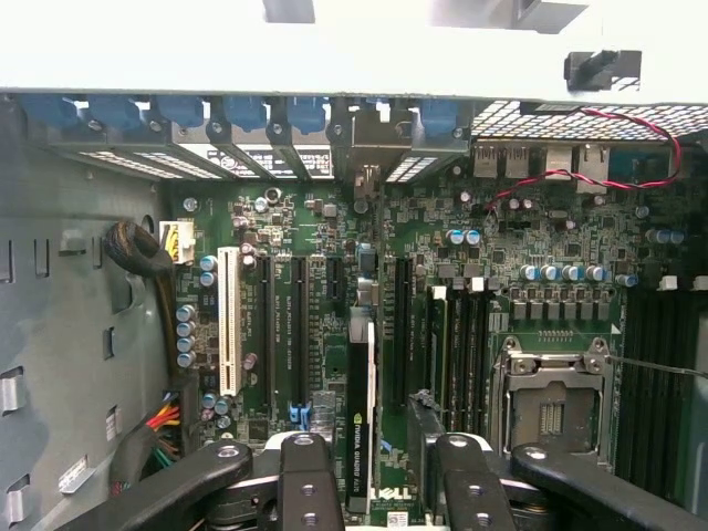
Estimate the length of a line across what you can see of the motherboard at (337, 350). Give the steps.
Real span ≈ 27.2 cm
Edge pixels: (179, 360), (626, 333)
Span in the image = sqrt((626 - 179)^2 + (360 - 333)^2) = 448 px
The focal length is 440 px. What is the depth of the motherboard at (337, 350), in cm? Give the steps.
Distance = focal length * real span / span in the image = 440 * 27.2 / 448 = 26.7 cm
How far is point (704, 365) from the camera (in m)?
0.268
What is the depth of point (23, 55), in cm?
10.3
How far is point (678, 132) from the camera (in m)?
0.204
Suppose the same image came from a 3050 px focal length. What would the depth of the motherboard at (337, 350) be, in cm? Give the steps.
Distance = focal length * real span / span in the image = 3050 * 27.2 / 448 = 185.2 cm
